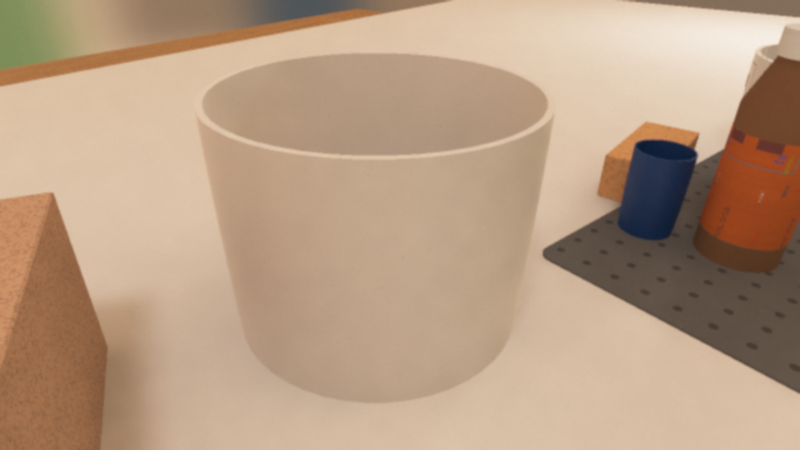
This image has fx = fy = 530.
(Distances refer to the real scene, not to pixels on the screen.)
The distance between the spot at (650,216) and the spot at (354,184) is 22.6 centimetres.
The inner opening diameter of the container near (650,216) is 3.3 centimetres.
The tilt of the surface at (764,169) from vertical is 0°.
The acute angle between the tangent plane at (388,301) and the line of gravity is 2°.
